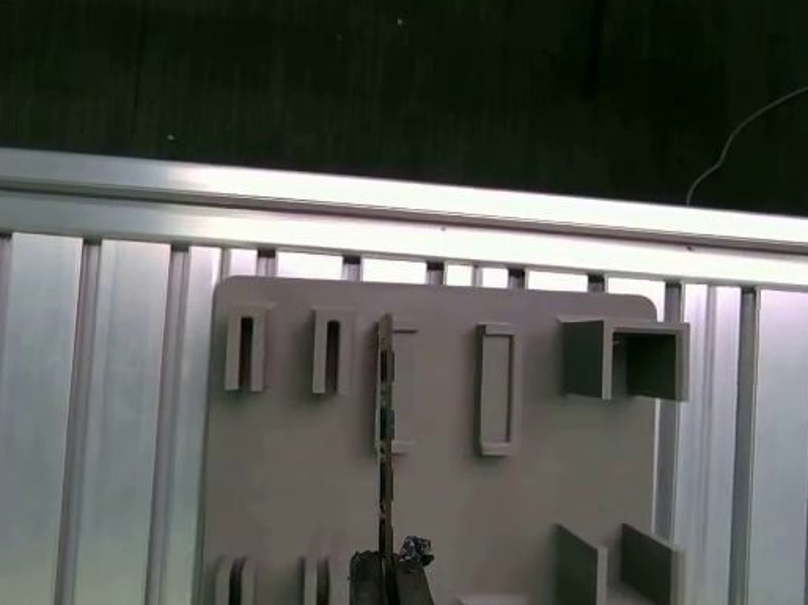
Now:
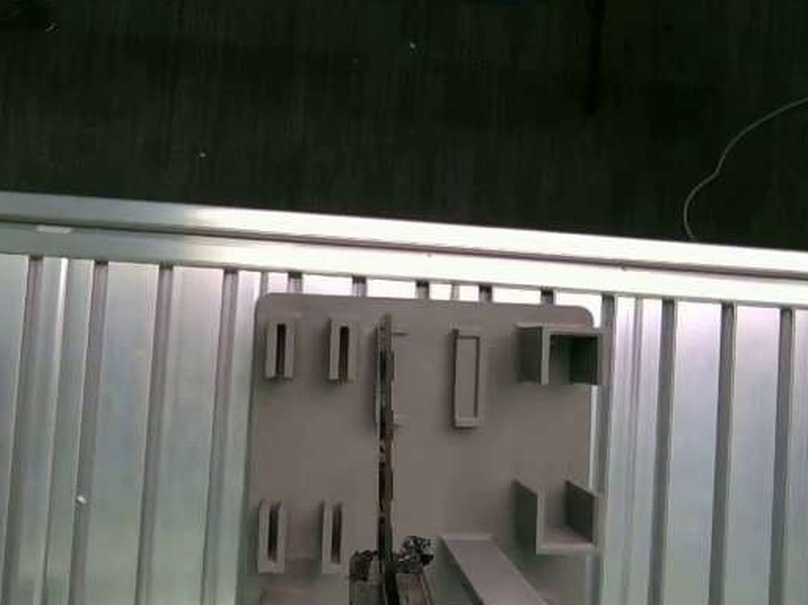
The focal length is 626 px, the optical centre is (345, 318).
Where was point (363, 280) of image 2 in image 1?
[358, 260]
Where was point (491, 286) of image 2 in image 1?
[524, 269]
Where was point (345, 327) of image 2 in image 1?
[333, 322]
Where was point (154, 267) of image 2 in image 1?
[76, 242]
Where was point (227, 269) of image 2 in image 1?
[174, 244]
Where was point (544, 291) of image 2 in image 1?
[592, 276]
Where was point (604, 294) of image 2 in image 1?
[668, 280]
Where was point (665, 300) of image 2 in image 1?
[745, 289]
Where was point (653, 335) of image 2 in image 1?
[729, 334]
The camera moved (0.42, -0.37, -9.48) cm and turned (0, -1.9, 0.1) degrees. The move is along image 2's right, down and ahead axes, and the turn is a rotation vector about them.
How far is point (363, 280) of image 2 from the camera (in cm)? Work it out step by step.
In image 1: (358, 260)
Lens distortion: small
With the camera's turn undone = (358, 260) rotated by (0, 1.9, -0.1) degrees = (379, 260)
Parallax in y = 260 - 280 = -20 px
Pixels from centre = 260 - 318 = -58 px
Depth = (focal length · move down - pixels from centre · move ahead) / parallax = (626 · (-0.37) - (-58) · (-9.48)) / (-20) = (-231.62 - 549.84) / (-20) = -781.46 / (-20) = 39.1 cm
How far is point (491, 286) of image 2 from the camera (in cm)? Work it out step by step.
In image 1: (524, 269)
Lens distortion: small
With the camera's turn undone = (524, 269) rotated by (0, 1.9, -0.1) degrees = (547, 268)
Parallax in x = 547 - 491 = 56 px
Pixels from centre = 547 - 345 = 202 px
Depth = (focal length · move right - pixels from centre · move ahead) / parallax = (626 · 0.42 - 202 · (-9.48)) / 56 = (262.92 - (-1914.96)) / 56 = 2177.88 / 56 = 38.9 cm
